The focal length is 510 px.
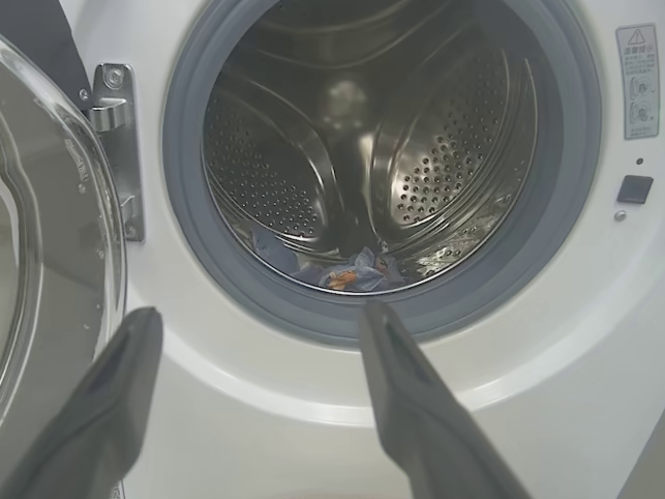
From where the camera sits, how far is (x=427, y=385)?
3.24 inches

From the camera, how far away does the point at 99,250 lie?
248 millimetres

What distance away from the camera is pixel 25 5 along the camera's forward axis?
0.26m

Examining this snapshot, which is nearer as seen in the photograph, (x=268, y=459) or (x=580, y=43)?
(x=580, y=43)

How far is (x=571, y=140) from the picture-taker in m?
0.41

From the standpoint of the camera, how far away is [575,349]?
470mm

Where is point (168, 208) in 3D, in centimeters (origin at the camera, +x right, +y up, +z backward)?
(-13.5, 3.3, -41.0)

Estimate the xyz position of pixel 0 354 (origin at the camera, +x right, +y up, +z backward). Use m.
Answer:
(-0.189, -0.060, -0.270)

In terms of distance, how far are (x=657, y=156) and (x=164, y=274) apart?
405 millimetres

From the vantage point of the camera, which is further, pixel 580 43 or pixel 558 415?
pixel 558 415

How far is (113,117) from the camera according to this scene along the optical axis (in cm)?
35.9

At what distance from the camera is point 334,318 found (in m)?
0.47

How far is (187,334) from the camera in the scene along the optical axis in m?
0.46

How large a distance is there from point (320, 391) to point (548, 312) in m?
0.22

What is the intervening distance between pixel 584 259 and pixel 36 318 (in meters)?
0.42

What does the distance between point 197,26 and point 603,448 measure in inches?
20.86

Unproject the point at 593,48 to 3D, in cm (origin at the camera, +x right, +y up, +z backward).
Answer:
(18.4, 14.2, -38.3)

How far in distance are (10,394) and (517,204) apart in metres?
0.41

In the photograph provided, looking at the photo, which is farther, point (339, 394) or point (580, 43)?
point (339, 394)

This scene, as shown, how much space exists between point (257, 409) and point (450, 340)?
191mm

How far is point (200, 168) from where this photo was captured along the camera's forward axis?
39.8 centimetres
